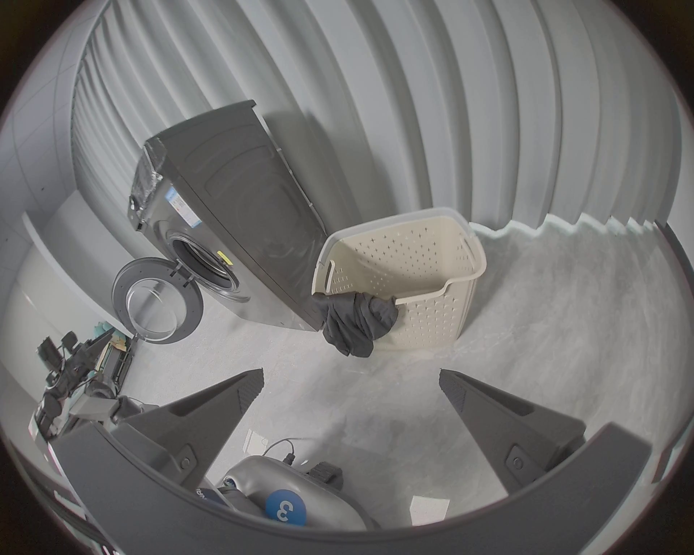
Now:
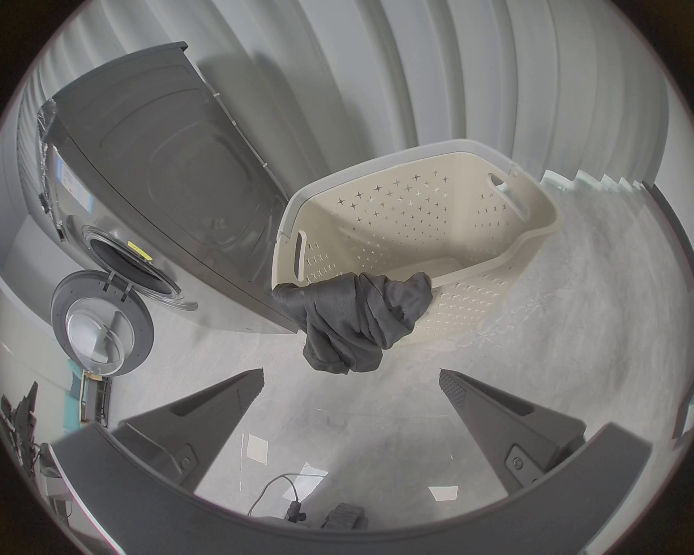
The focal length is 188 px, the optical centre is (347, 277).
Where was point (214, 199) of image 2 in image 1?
[276, 230]
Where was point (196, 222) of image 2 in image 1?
[265, 245]
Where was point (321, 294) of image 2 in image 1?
[337, 299]
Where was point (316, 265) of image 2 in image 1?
[339, 283]
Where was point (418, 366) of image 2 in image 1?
[403, 367]
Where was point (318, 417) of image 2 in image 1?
[322, 395]
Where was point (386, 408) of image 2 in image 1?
[374, 394]
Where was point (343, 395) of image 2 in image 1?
[345, 381]
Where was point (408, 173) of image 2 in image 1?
[406, 228]
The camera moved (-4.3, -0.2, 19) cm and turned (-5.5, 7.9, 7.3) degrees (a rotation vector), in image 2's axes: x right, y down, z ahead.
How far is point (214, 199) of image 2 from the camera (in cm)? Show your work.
Match in image 1: (276, 230)
Lens distortion: too large to triangulate
Depth by eye ≈ 33.1 cm
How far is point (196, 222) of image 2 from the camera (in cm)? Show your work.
Match in image 1: (265, 245)
Lens distortion: too large to triangulate
Depth by eye ≈ 29.2 cm
